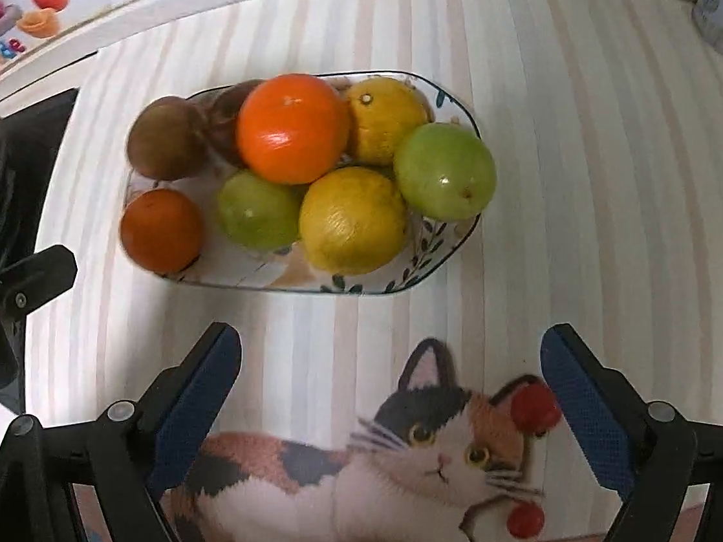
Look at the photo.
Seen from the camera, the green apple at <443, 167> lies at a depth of 20.6 centimetres.
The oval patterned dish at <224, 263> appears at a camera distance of 26.7 centimetres.
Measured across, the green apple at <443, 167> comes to 5.5 centimetres.
